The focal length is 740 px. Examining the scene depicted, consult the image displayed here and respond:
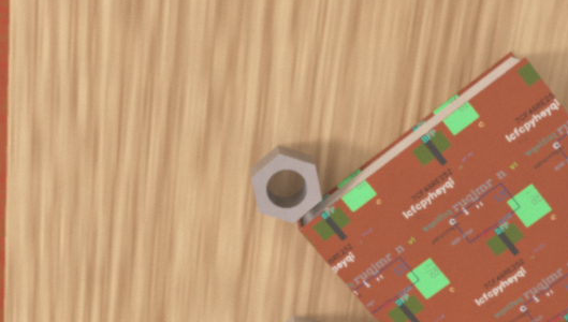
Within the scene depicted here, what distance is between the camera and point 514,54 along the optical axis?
1.220ft

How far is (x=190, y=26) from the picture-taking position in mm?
359

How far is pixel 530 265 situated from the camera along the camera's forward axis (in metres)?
0.383

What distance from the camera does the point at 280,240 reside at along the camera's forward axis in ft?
1.290

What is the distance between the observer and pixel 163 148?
375 millimetres

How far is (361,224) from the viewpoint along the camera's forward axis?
0.372 metres

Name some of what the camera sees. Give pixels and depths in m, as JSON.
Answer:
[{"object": "nut", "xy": [294, 202], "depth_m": 0.376}, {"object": "book", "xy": [507, 249], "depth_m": 0.380}]

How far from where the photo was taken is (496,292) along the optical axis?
0.386 metres

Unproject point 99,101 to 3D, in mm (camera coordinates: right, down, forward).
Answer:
(-93, -30, 367)

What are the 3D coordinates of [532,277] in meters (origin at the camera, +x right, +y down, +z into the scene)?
(0.125, 0.058, 0.385)

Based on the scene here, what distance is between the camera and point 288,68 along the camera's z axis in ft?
1.205

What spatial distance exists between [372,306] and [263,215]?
0.072m
